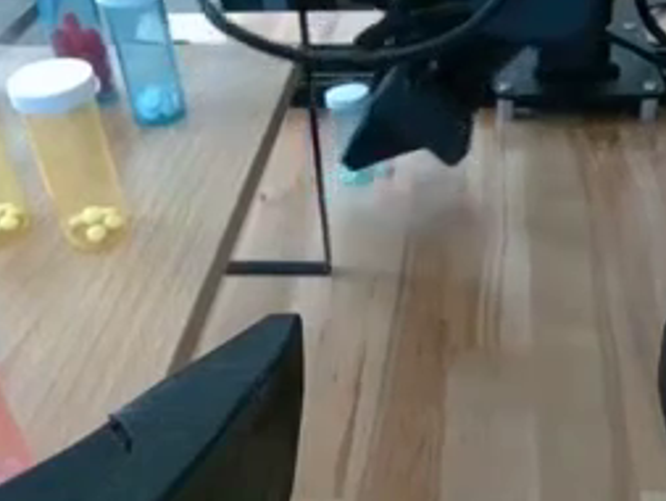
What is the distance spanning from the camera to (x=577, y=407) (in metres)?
0.409

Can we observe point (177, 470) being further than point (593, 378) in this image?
No

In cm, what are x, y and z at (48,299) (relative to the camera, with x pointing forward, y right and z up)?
(28.4, -9.0, -1.5)

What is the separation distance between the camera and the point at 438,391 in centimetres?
42.9

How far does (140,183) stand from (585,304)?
0.256m

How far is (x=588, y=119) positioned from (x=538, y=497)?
333 millimetres

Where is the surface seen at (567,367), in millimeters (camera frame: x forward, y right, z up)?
(429, 120, -60)

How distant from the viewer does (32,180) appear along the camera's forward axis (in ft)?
1.125

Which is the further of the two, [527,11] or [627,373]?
[627,373]

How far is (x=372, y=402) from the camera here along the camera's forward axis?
1.402ft

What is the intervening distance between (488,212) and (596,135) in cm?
12.3

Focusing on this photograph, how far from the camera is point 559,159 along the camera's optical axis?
0.579 metres

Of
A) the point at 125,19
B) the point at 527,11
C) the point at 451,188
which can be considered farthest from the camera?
the point at 451,188

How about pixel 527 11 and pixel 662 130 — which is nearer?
pixel 527 11

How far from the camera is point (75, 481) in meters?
0.067

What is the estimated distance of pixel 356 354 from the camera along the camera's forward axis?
0.455 metres

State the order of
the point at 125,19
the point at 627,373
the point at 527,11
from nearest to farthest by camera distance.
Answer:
the point at 125,19, the point at 527,11, the point at 627,373

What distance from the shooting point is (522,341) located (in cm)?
44.8

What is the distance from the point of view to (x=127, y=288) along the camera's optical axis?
28.6 cm

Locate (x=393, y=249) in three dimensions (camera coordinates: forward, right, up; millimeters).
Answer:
(521, 38, 1)

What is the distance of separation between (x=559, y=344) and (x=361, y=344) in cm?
10.5

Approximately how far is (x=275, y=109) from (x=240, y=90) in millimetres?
24

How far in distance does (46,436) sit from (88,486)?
0.185 meters
